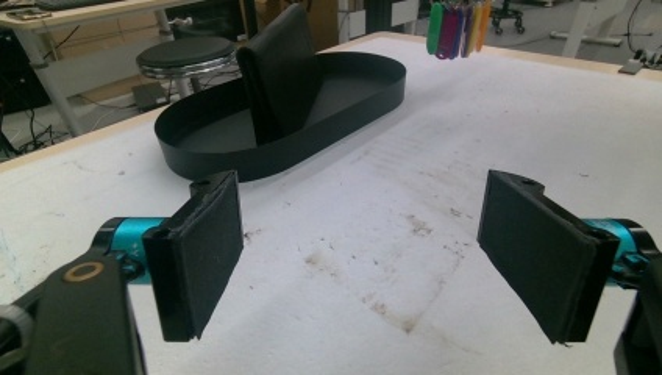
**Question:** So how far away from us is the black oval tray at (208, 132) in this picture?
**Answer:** 14.2 in

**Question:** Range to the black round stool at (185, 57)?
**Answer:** 40.4 in

